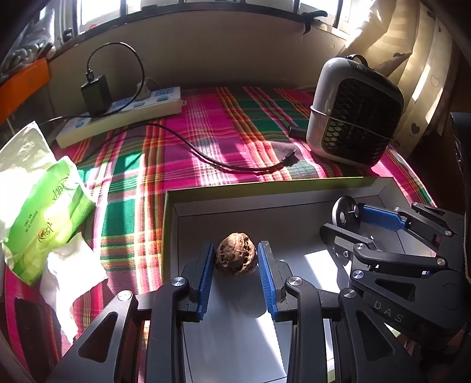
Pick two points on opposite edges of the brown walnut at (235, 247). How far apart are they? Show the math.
Physical size ~ 2.8 cm
Endpoints: (235, 275), (236, 232)
Apparent size = sqrt((236 - 235)**2 + (275 - 232)**2) = 43 px
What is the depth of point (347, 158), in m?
0.191
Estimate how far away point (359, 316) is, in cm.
4.9
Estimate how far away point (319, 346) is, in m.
0.039
